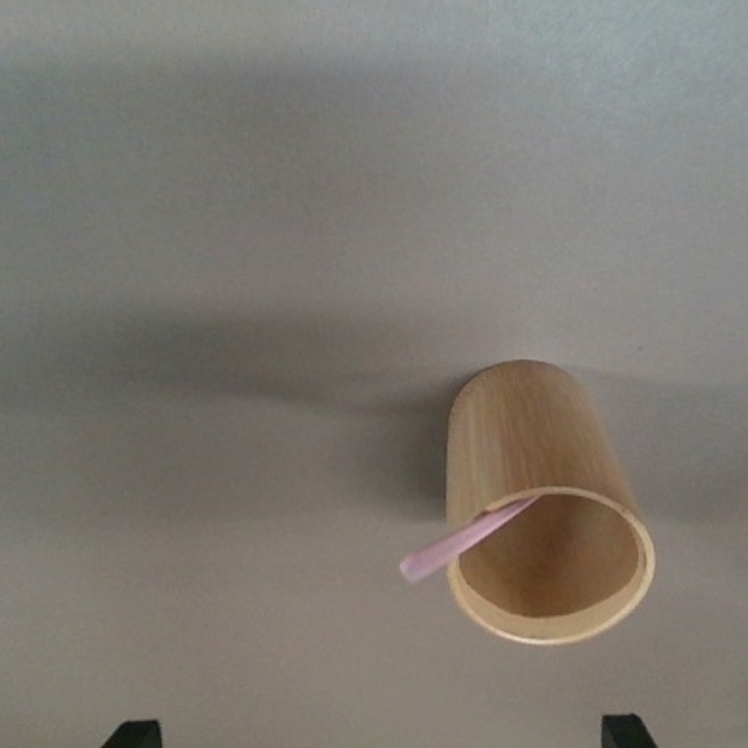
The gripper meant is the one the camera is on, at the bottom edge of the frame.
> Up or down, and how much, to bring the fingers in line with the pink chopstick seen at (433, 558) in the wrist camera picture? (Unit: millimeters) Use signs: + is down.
-19
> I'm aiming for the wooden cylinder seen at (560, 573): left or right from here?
right
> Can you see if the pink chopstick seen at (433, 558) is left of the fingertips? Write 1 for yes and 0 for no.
0
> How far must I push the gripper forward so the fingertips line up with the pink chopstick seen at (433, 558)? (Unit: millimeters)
74
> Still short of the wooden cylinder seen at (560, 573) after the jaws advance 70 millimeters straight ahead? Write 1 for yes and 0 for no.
1
